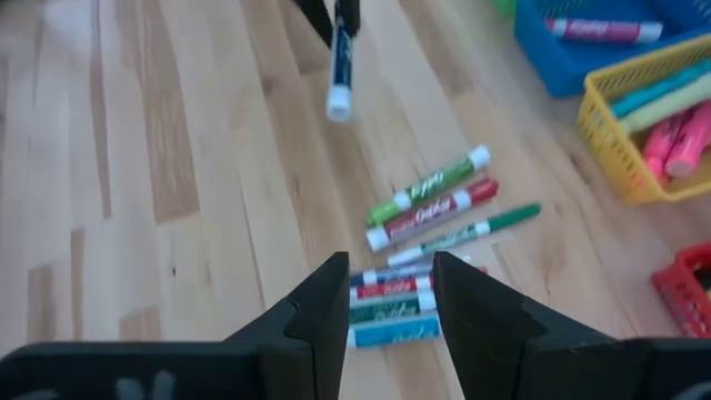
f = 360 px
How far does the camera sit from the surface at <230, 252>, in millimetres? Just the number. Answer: 329
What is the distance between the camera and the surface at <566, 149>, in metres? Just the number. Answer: 0.326
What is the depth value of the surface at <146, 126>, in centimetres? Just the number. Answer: 38.8
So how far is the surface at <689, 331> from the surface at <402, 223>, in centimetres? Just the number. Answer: 21.9
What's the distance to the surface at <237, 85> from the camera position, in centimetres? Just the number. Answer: 39.3
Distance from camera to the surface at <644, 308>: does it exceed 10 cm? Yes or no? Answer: yes
